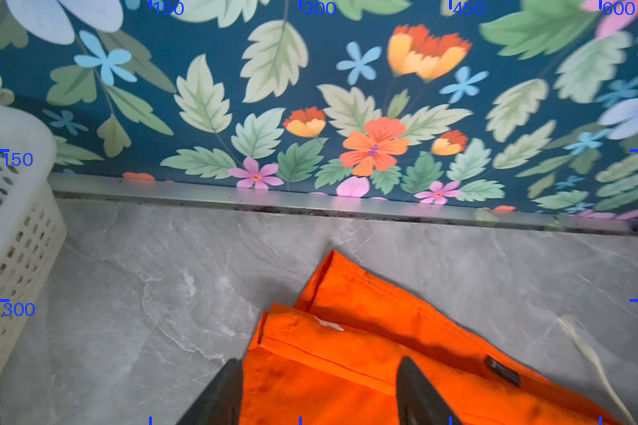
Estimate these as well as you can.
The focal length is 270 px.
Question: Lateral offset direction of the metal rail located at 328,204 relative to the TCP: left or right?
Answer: right

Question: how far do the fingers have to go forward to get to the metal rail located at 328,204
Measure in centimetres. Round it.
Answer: 26

